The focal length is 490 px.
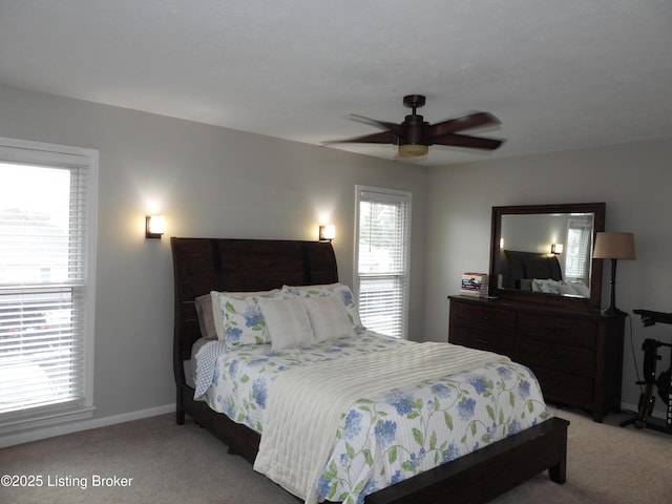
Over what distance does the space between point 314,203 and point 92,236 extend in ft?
7.16

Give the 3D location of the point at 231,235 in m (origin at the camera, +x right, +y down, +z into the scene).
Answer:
(-0.97, -0.15, 4.57)

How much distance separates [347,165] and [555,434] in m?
3.37

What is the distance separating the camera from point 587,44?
8.13 feet

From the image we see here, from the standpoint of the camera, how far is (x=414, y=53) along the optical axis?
2641 mm

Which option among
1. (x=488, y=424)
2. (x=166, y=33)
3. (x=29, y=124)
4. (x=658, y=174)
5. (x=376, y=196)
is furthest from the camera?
(x=376, y=196)

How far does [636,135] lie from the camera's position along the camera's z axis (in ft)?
14.5

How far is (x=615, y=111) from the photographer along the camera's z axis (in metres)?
3.68

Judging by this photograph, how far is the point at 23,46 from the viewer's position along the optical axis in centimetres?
271

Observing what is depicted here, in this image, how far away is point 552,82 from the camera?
3.07 meters

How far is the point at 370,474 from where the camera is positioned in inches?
92.4

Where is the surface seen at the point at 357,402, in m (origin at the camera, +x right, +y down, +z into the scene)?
(0.11, 0.77, 2.54)

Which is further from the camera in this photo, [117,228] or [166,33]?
[117,228]

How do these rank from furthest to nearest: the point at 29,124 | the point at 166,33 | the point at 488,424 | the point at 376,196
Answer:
the point at 376,196 > the point at 29,124 > the point at 488,424 > the point at 166,33

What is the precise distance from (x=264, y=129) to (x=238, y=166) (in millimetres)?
413

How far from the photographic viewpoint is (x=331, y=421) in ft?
8.31

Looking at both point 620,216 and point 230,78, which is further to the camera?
point 620,216

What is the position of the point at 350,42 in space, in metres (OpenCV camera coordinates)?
(0.07, -1.07, 2.53)

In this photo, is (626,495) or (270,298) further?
(270,298)

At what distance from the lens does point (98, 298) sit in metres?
3.87

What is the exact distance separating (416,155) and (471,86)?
0.55 meters

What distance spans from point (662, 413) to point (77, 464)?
188 inches

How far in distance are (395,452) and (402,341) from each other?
5.54ft
